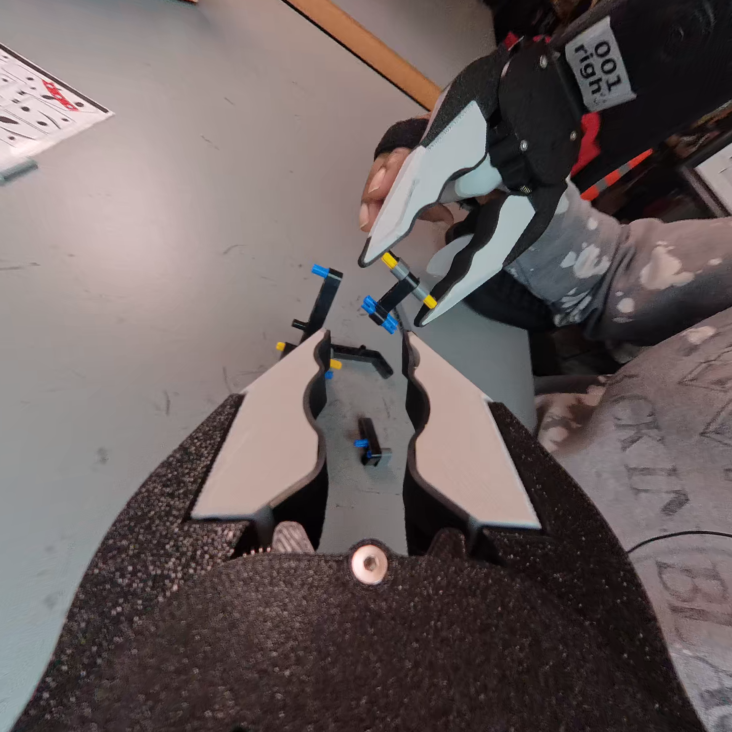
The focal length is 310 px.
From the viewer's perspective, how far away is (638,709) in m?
0.04

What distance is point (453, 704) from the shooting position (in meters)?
0.04

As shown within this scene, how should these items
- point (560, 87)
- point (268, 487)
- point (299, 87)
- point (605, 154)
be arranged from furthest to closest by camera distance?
point (605, 154), point (299, 87), point (560, 87), point (268, 487)

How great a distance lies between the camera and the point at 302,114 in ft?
1.16

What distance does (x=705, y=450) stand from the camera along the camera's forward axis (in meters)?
0.20

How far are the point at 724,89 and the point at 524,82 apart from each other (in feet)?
0.27

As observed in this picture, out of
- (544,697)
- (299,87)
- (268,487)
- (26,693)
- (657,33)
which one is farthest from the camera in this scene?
(299,87)

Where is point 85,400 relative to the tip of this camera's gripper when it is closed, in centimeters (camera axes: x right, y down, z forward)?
(-14.1, 3.2, 0.2)

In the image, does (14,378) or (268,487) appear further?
(14,378)

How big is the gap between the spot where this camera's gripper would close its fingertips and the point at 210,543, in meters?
0.11

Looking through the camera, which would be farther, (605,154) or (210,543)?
(605,154)

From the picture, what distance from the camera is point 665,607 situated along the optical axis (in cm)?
17.9

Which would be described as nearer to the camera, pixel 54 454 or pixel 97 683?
pixel 97 683

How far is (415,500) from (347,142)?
42.4cm

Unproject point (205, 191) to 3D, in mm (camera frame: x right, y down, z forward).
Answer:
(-128, -139, 245)

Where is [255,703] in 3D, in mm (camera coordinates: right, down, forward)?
(-14, 42, 38)

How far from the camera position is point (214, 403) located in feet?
0.60

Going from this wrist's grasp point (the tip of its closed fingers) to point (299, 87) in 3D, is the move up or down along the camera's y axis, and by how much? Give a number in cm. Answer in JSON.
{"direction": "up", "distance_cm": 32.4}

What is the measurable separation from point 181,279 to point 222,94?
23.3 cm

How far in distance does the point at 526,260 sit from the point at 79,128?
39.5cm

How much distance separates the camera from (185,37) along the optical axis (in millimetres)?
314

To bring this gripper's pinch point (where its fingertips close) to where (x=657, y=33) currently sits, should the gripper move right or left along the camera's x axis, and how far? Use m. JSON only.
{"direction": "right", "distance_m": 0.125}

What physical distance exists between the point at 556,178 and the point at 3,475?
1.051 feet

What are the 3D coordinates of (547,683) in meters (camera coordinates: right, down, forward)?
(0.024, 0.041, 0.040)

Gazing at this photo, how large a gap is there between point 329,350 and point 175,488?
0.08 metres

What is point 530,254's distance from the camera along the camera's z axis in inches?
12.67

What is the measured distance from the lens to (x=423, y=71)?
497mm
